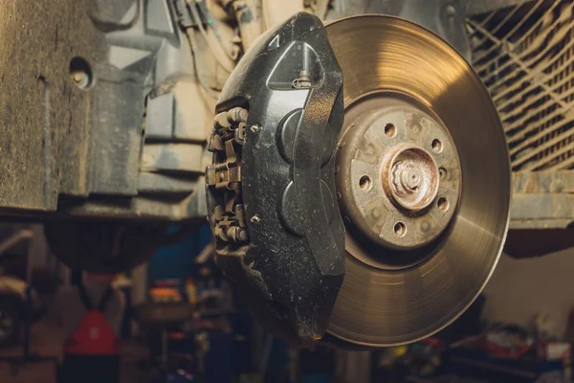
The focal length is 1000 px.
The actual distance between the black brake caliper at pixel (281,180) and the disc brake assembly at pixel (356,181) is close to 4.6 inches.
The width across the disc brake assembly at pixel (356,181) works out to 14.0 inches.
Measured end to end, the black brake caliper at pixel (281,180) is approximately 12.4 inches.
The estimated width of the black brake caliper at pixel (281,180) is 5.0 inches.
